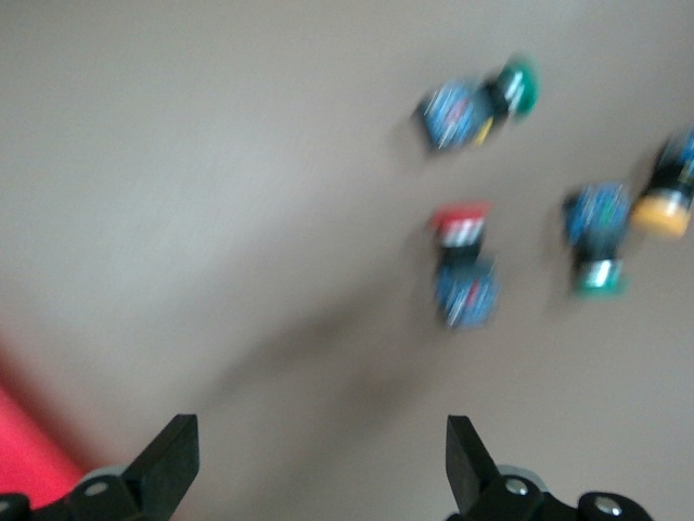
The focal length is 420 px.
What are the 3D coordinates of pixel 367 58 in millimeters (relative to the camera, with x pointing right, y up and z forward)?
(11, 143, 288)

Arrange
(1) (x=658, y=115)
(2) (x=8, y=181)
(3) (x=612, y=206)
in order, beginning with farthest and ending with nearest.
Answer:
(1) (x=658, y=115)
(3) (x=612, y=206)
(2) (x=8, y=181)

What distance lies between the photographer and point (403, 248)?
30.4cm

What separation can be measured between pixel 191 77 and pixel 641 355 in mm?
409

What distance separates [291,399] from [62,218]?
0.19m

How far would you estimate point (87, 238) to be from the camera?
26.0 centimetres

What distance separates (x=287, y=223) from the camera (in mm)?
285

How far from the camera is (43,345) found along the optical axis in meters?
0.26

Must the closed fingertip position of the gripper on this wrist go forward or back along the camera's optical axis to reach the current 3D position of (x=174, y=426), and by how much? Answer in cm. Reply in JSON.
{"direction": "back", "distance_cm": 2.6}

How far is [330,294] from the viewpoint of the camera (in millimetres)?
295

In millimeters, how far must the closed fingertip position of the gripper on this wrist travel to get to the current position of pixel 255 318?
135

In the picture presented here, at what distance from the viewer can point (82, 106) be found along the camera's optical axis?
0.26m

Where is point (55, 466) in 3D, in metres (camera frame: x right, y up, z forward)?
(-0.171, -0.117, 0.242)

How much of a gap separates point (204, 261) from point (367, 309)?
11.6 cm

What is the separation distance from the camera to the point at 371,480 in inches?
12.23

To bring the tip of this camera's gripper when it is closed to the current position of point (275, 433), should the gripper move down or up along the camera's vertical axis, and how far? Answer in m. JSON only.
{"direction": "down", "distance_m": 0.056}

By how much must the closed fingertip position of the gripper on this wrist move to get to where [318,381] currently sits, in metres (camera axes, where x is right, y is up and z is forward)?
(-0.012, -0.020, 0.133)

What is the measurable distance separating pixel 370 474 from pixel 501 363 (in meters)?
0.13

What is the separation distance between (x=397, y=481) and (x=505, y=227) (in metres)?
0.21

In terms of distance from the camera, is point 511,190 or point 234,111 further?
point 511,190

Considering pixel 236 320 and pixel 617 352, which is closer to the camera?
pixel 236 320

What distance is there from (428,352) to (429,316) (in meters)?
0.03

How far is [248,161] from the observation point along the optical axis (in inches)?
10.90

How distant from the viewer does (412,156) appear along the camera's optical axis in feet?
0.98

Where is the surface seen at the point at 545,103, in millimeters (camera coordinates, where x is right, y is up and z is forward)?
(150, 123, 319)

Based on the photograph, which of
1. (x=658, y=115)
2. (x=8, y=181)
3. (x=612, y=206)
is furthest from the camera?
(x=658, y=115)

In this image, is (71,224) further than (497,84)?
No
